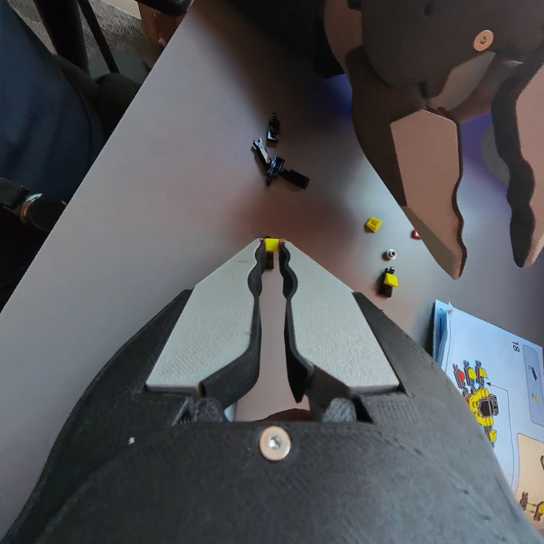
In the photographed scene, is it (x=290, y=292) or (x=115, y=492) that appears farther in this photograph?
(x=290, y=292)

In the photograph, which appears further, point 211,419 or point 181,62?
point 181,62

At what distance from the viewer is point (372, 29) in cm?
9.7

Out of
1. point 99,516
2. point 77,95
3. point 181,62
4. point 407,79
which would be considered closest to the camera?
point 99,516

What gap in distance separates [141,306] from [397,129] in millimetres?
163

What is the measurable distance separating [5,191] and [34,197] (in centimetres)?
1.4

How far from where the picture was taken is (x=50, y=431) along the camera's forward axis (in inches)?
5.33

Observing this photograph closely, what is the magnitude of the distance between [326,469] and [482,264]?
0.772 feet

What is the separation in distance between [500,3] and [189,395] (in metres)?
0.159

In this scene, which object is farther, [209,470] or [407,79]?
[407,79]

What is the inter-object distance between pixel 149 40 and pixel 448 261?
131.6 cm

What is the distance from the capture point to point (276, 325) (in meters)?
0.168

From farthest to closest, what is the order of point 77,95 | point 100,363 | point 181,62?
point 77,95 > point 181,62 > point 100,363

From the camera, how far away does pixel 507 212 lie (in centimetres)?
22.5

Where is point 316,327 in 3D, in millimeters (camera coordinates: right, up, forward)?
(14, -18, 81)

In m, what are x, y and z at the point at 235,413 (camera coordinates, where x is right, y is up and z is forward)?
(-0.021, -0.083, 0.153)

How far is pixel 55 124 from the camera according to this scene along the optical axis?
219 millimetres

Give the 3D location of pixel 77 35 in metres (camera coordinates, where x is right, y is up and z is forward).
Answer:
(-0.268, 0.325, 0.350)

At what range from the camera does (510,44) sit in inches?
3.68

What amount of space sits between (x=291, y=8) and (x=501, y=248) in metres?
0.248

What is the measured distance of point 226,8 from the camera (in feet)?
0.654

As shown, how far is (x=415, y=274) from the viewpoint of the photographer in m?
0.196

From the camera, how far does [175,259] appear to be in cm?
16.2
